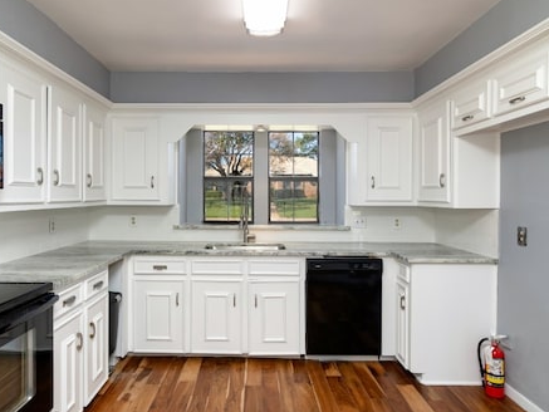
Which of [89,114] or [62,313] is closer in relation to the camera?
[62,313]

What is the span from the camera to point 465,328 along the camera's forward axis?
9.43 ft

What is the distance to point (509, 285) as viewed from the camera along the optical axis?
273 centimetres

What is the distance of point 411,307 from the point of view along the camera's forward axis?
2911 mm

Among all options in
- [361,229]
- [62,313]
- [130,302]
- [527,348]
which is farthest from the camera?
[361,229]

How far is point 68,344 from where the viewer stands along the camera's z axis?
2051 mm

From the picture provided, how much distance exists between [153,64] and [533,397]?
3665mm

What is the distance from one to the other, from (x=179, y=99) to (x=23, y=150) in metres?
1.74

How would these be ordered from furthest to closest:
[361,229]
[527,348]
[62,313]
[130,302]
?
[361,229]
[130,302]
[527,348]
[62,313]

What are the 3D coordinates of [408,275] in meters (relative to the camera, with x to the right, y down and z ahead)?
(0.98, 0.51, 2.94)

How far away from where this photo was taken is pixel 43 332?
173cm

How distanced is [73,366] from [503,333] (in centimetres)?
276

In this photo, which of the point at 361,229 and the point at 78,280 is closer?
the point at 78,280

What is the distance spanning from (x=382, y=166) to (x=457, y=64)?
98 cm

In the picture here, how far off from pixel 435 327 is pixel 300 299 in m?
0.99

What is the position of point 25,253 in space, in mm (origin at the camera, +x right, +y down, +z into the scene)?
(-1700, 321, 2538)

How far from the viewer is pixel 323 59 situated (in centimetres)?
328

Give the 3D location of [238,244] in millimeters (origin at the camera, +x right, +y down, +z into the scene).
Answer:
(-342, 348, 3532)

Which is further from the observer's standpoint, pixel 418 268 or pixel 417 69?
pixel 417 69

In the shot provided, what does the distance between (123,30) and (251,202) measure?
8.41ft

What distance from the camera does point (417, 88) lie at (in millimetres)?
3605

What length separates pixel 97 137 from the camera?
10.1ft

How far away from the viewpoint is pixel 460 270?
288 cm
